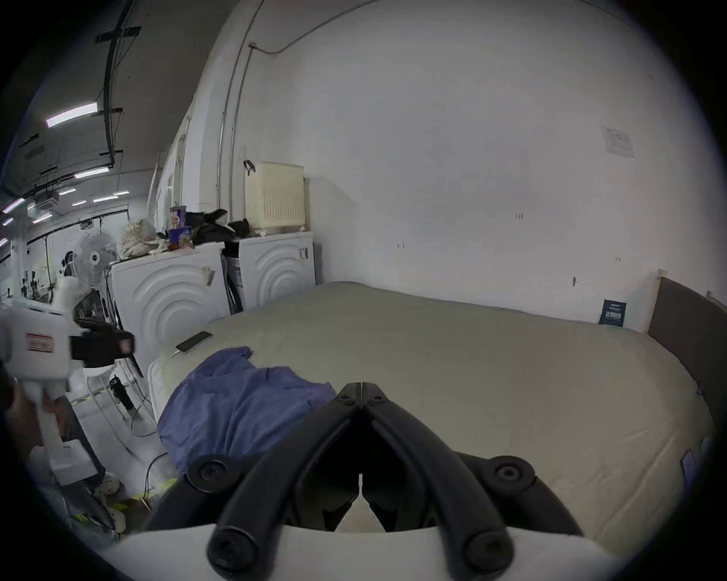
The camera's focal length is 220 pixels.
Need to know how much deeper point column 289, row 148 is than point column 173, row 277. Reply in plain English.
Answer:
The extra depth of point column 289, row 148 over point column 173, row 277 is 821 mm.
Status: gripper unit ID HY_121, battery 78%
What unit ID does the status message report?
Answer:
HY_121
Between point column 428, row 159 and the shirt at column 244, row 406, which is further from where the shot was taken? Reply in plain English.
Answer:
Seen from the camera, of the shirt at column 244, row 406 and point column 428, row 159 the further one is point column 428, row 159.
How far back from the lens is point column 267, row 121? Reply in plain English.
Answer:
Looking through the camera, point column 267, row 121 is about 1566 mm away.
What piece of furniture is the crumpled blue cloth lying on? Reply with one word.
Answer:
Bed
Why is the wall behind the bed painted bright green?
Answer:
The wall isn't green; it's white.
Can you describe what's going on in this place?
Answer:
A dark gripper reaches toward a large bed with a plain greenish-beige cover and a crumpled piece of blue fabric on it. White appliance-like units with assorted things on top stand beyond the bed on the left. Farther back, a long room stretches away under rows of bright ceiling lights.
